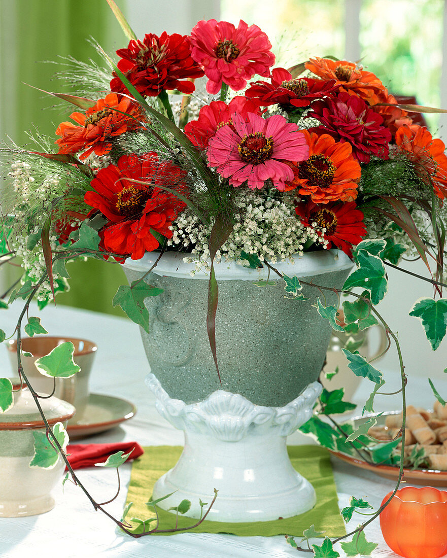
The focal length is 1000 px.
Distance from the green fabric placemat at x=290, y=525 to the vase rim at x=241, y=272? 22.8 cm.
Of the vase rim at x=241, y=272 and the ceramic saucer at x=100, y=416, which has the smaller depth? The vase rim.
Tell me how long the vase rim at x=241, y=272 is, end to end. 18.9 cm.
